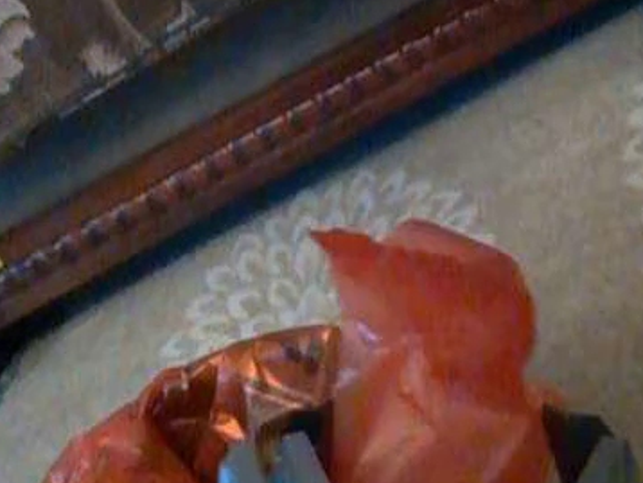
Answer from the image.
Of the two, the spot at (241, 297) and the spot at (160, 45), the one nearest the camera is the spot at (160, 45).
The z-distance from the camera to the spot at (634, 374) is 48 centimeters.
The range from the camera to the spot at (383, 189) is 80 centimeters.
The spot at (149, 97) is at a depth of 73 centimeters.
The depth of the spot at (444, 169) is 77 centimeters.
